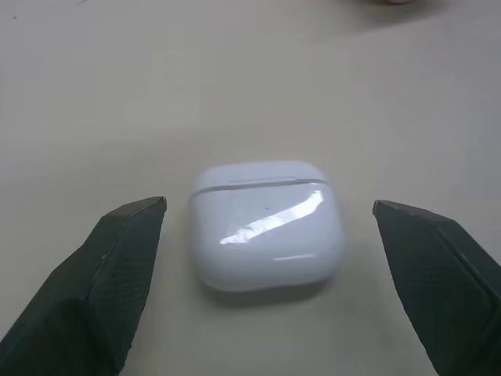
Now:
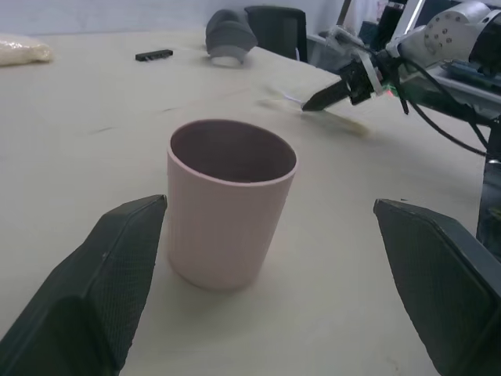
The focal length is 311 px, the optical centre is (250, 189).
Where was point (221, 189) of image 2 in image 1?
moved
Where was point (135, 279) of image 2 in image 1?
on the gripper
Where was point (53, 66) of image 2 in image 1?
out of view
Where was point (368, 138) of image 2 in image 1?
out of view
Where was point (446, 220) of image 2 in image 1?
on the gripper
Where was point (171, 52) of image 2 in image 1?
out of view
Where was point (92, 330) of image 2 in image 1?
on the gripper
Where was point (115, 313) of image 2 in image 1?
on the gripper
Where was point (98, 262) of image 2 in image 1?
on the gripper
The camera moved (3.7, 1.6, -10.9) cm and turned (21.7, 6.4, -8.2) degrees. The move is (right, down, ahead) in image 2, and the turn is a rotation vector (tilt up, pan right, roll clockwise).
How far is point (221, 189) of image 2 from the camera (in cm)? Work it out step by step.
Match in image 1: it moved, so can't triangulate
Depth by eye ≈ 15.1 cm
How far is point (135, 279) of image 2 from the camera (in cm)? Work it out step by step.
Match in image 1: it moves with the camera, so can't triangulate
Depth by eye ≈ 7.4 cm
